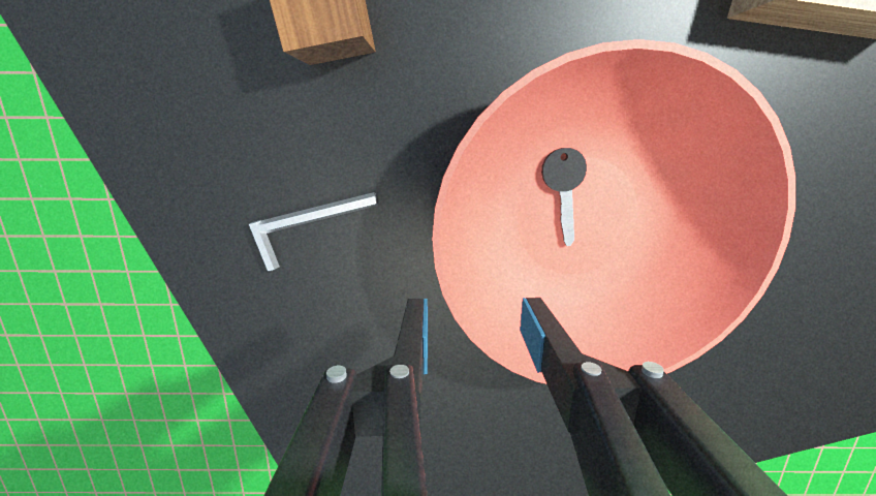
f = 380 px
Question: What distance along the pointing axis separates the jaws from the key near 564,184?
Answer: Roughly 7.5 centimetres.

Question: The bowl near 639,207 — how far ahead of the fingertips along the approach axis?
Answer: Roughly 7.8 centimetres.

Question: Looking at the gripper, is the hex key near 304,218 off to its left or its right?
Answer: Left.

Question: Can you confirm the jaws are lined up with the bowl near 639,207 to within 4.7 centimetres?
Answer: No.

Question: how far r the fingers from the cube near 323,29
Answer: Roughly 12.8 centimetres.

